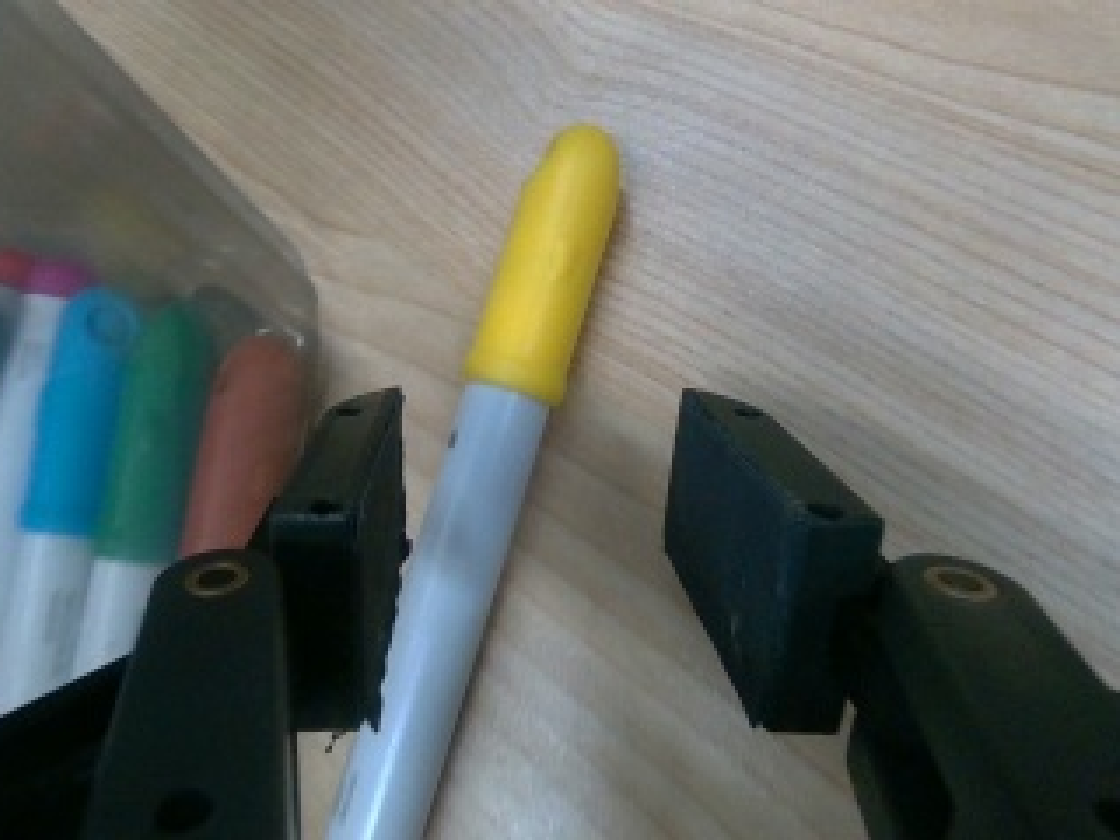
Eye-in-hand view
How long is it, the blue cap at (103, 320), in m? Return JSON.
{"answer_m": 0.046}
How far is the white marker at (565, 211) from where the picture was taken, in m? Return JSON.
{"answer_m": 0.122}
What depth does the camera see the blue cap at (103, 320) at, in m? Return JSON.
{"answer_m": 0.144}
